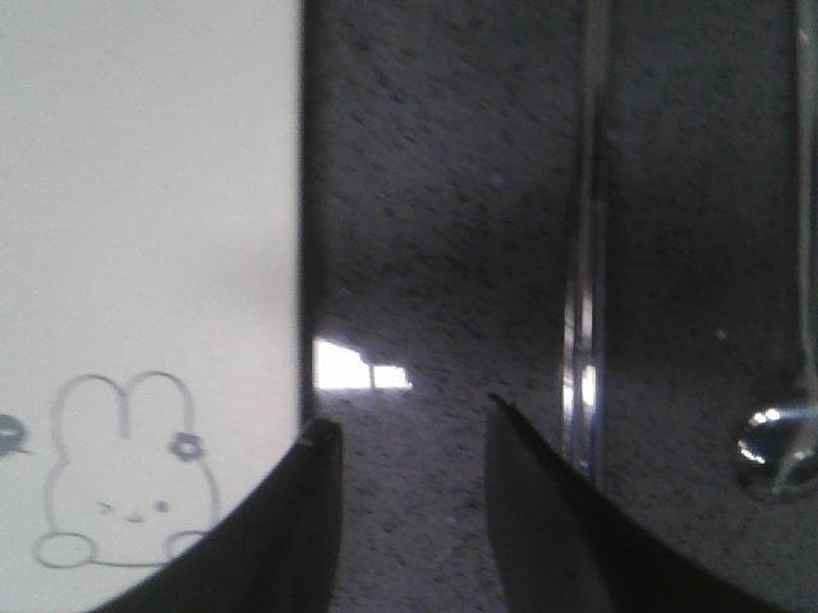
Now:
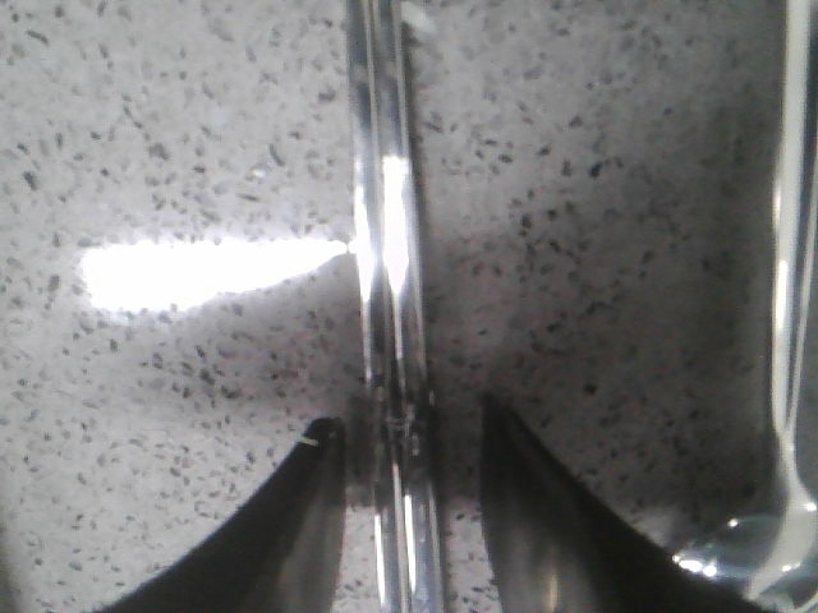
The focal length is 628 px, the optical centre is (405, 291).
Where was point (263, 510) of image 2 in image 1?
on the gripper
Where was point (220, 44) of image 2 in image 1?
[506, 139]
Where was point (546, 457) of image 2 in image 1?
on the gripper
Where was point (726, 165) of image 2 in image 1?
[775, 208]
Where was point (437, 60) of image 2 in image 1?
[622, 150]
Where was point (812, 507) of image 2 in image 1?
out of view
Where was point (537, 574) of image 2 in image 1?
on the gripper
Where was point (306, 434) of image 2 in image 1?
on the gripper
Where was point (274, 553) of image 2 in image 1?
on the gripper
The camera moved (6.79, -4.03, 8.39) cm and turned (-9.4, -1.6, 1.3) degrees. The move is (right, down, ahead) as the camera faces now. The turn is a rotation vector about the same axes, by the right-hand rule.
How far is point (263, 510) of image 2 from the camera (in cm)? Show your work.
Same point in image 1: it moves with the camera, so can't triangulate
Estimated depth: about 8.2 cm
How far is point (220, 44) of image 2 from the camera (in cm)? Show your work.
Same point in image 1: (506, 139)
Lens distortion: small
With the camera's turn undone = (506, 139) rotated by (9.4, 1.6, -1.3) degrees = (525, 21)
Disparity in x = 525 - 220 = 305 px
Pixels from centre = 525 - 405 = 120 px
Depth = (focal length * move right - pixels from centre * move ahead) / disparity = (628 * 6.79 - 120 * 8.39) / 305 = (4264.12 - 1006.8) / 305 = 3257.32 / 305 = 10.7 cm
